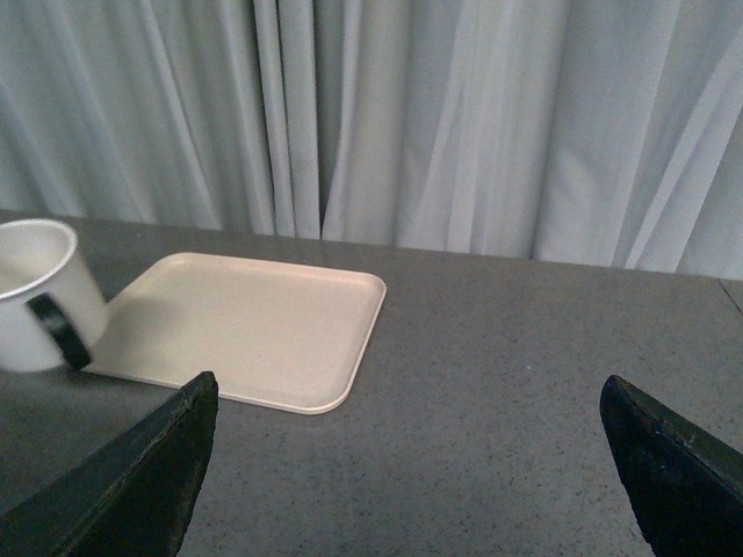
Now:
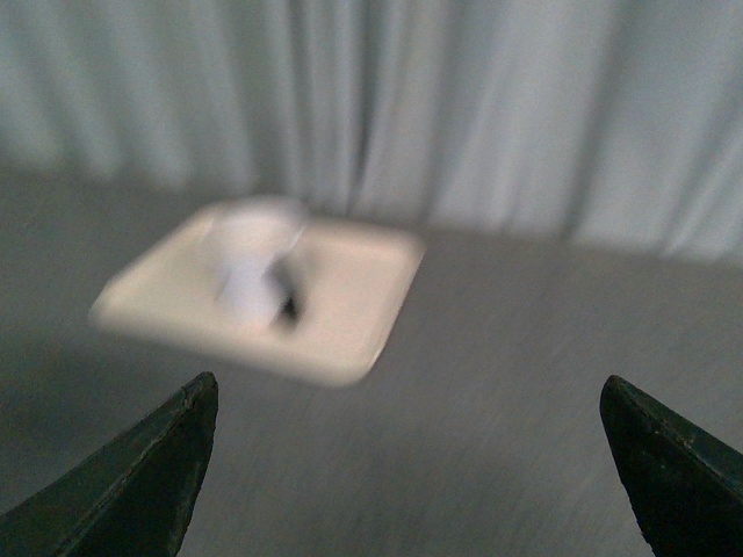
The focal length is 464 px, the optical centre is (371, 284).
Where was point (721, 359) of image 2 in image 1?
hidden
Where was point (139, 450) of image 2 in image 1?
on the gripper
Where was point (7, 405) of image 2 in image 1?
out of view
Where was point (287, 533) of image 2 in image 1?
out of view
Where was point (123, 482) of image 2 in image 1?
on the gripper
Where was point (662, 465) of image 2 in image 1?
on the gripper
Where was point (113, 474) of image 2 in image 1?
on the gripper
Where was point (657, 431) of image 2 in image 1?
on the gripper
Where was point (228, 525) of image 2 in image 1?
out of view
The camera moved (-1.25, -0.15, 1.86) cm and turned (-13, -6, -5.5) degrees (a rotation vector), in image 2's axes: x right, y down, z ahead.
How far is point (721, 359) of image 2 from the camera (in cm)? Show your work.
Same point in image 1: hidden, so can't triangulate
Estimated depth ≈ 37.2 cm
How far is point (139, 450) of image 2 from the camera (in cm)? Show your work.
Same point in image 1: it moves with the camera, so can't triangulate
Estimated depth ≈ 7.3 cm
